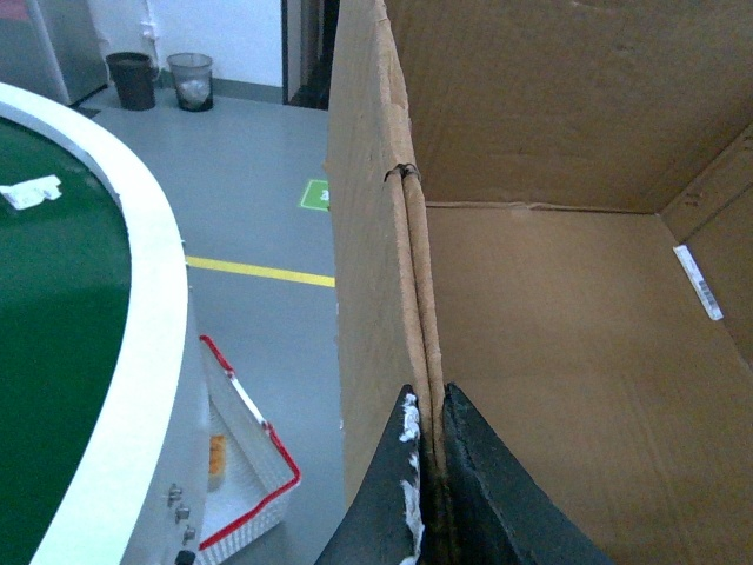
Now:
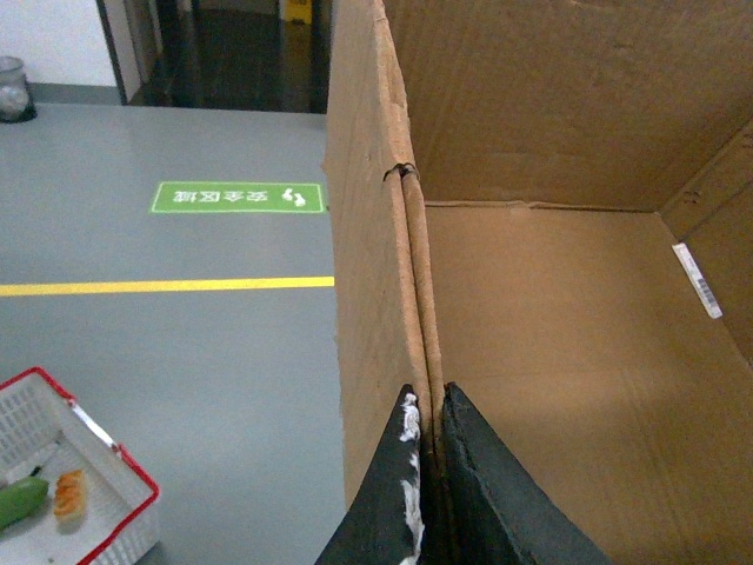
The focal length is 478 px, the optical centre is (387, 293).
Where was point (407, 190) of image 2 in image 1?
moved
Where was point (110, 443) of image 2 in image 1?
[260, 419]
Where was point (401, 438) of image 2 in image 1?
on the gripper
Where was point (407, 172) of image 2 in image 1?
moved
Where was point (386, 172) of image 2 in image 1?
moved
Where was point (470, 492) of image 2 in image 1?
on the gripper
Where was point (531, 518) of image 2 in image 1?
on the gripper
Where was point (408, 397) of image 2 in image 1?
on the gripper
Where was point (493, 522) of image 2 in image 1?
on the gripper
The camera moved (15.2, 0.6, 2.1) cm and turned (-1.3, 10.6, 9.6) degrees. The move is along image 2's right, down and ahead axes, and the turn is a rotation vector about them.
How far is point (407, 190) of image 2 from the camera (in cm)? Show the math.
Same point in image 1: it moved, so can't triangulate
Estimated depth: about 11.7 cm
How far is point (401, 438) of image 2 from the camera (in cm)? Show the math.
Same point in image 1: it moves with the camera, so can't triangulate
Estimated depth: about 7.8 cm
